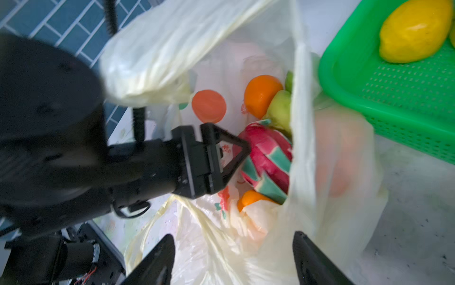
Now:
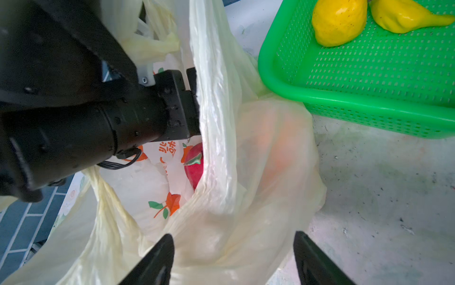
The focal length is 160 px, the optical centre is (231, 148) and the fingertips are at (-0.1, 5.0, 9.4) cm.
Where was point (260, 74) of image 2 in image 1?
[320, 77]
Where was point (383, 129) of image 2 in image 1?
[441, 159]
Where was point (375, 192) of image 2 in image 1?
[419, 223]
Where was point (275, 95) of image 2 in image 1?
[334, 102]
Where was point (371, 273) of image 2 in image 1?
out of view
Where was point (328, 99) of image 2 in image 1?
[391, 114]
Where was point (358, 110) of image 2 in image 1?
[422, 132]
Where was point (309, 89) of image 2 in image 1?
[370, 100]
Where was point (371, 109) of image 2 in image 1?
[440, 133]
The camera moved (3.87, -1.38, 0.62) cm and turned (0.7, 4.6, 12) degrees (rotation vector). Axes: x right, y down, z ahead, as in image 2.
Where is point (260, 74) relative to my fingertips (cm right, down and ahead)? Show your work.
Match in image 1: (320, 77)
Lens distortion: small
Without the rotation = (320, 77) rotated by (-0.7, -4.6, -12) degrees = (288, 67)
Parallax in x = 288 - 260 = 28 px
Pixels from centre = 288 - 231 = 57 px
Depth = (focal length * move right - pixels from centre * move ahead) / parallax = (160 * 3.87 - 57 * 0.62) / 28 = (619.2 - 35.34) / 28 = 583.86 / 28 = 20.9 cm
Right of the camera ~ 3.9 cm
Down from the camera ~ -9.0 cm
From the fingertips = (right, down, depth) - fingertips = (3.9, -9.0, 20.9) - (-0.1, 5.0, 9.4) = (4.0, -14.0, 11.5) cm
If I closed now, would that point be between the fingertips? no
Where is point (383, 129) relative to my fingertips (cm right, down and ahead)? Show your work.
Match in image 1: (441, 159)
Lens distortion: small
Without the rotation = (441, 159) rotated by (-0.7, -4.6, -12) degrees = (407, 121)
Parallax in x = 407 - 383 = 24 px
Pixels from centre = 407 - 231 = 176 px
Depth = (focal length * move right - pixels from centre * move ahead) / parallax = (160 * 3.87 - 176 * 0.62) / 24 = (619.2 - 109.12) / 24 = 510.08 / 24 = 21.3 cm
Right of the camera = (x - centre x) * depth / focal length = (383 - 231) * 21.3 / 160 = 20.2 cm
Down from the camera = (y - centre y) * depth / focal length = (129 - 148) * 21.3 / 160 = -2.5 cm
From the fingertips = (right, down, depth) - fingertips = (20.2, -2.5, 21.3) - (-0.1, 5.0, 9.4) = (20.3, -7.5, 11.9) cm
If I closed now, would that point be between the fingertips? no
